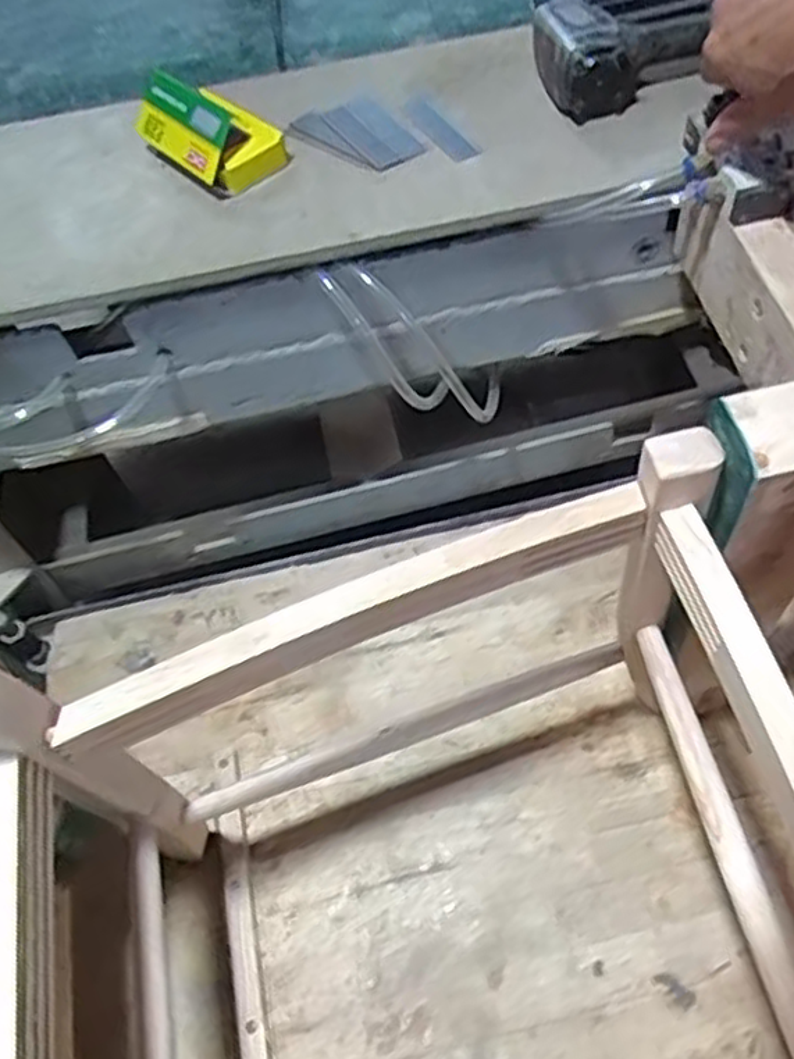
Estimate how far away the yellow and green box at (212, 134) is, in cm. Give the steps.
Edges: (144, 91), (285, 167)
Physical span ≈ 13.7 cm
Span in the image = √((285 − 144)² + (167 − 91)²) = 160 px
Focal length ≈ 870 px
Distance from the camera = focal length × physical span ÷ span in the image = 870 × 13.7 ÷ 160 = 74.5 cm
